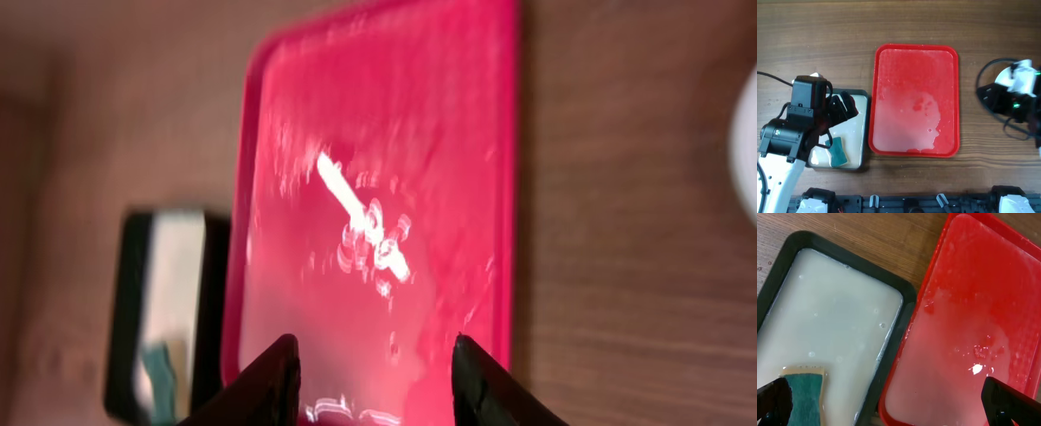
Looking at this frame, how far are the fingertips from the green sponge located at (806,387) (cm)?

Estimated at 20.1 cm.

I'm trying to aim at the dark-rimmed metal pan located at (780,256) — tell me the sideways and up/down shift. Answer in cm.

Go 13.7 cm left and 3.7 cm up.

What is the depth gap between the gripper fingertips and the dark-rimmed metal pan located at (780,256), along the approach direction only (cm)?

About 18.4 cm, forward only.

